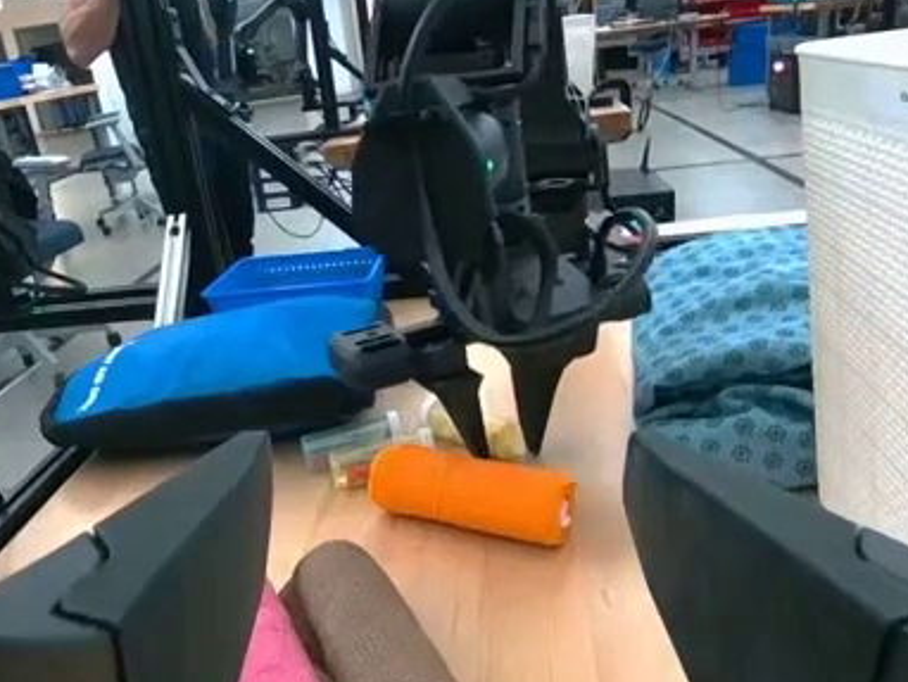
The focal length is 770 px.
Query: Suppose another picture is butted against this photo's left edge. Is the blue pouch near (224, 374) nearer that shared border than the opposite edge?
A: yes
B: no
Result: A
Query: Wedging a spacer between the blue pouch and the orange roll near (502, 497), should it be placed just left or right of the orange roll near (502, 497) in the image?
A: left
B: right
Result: A
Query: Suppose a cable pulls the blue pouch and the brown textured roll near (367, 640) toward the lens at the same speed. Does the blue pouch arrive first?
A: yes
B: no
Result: B
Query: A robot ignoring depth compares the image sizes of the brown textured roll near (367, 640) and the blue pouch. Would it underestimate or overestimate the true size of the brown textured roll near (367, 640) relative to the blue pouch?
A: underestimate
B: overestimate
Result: B
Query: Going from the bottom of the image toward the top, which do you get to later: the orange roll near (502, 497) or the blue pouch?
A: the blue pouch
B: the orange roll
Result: A
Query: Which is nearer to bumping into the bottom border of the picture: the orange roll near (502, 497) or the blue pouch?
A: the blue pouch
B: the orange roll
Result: B
